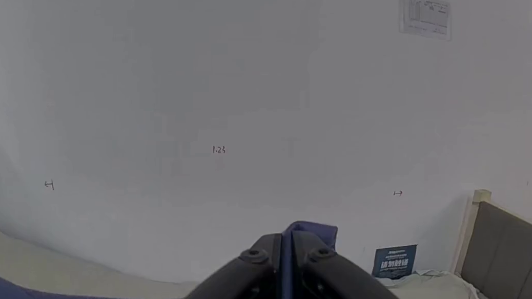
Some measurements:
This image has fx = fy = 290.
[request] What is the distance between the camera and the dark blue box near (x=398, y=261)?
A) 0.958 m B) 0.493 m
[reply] A
